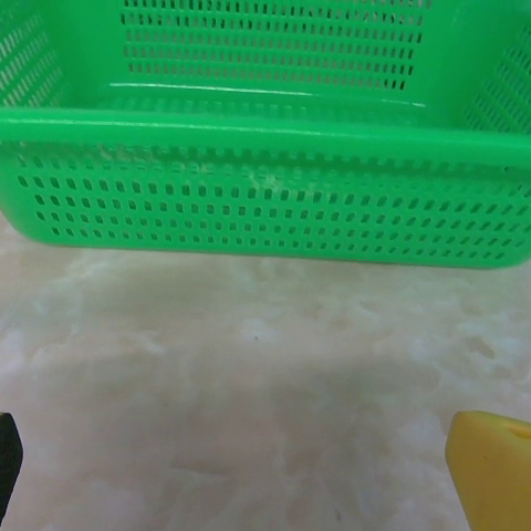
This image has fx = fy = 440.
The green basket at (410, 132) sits 153 mm from the camera.
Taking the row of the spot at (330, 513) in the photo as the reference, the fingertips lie above it.
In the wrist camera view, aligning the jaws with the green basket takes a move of 63 mm right and 50 mm up.
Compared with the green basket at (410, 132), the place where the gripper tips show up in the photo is lower.
